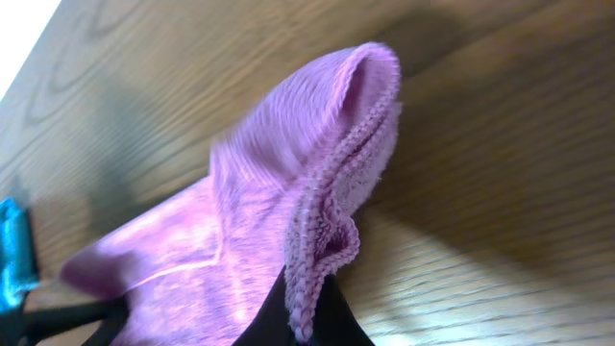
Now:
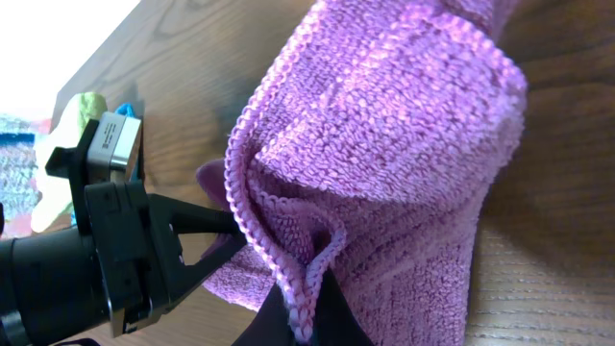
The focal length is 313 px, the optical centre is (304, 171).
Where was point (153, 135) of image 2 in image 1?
[41, 226]
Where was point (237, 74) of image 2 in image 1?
[99, 157]
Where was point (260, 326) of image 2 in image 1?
on the gripper
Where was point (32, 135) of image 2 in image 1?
out of view
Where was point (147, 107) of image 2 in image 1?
[32, 196]
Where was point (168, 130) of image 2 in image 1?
[53, 218]
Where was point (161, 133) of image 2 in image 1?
[48, 221]
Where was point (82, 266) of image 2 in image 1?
out of view
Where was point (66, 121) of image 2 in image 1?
out of view
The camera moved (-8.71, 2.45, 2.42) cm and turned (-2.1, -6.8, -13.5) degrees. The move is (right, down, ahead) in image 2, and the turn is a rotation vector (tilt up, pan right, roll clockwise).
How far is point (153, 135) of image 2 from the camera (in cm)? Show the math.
Same point in image 1: (41, 226)
Lens distortion: small
With the camera's turn undone = (41, 226) rotated by (2.1, 6.8, 13.5) degrees = (95, 157)
Shift in x = 95 - 153 = -58 px
Pixels from centre = 95 - 304 = -209 px
Depth = (focal length * move right - pixels from centre * move ahead) / shift = (313 * (-8.71) - (-209) * 2.42) / (-58) = (-2726.23 - (-505.78)) / (-58) = -2220.45 / (-58) = 38.3 cm
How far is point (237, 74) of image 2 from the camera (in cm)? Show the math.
Same point in image 1: (99, 157)
Lens distortion: small
With the camera's turn undone = (99, 157) rotated by (2.1, 6.8, 13.5) degrees = (157, 106)
Shift in x = 157 - 237 = -80 px
Pixels from centre = 157 - 304 = -147 px
Depth = (focal length * move right - pixels from centre * move ahead) / shift = (313 * (-8.71) - (-147) * 2.42) / (-80) = (-2726.23 - (-355.74)) / (-80) = -2370.49 / (-80) = 29.6 cm
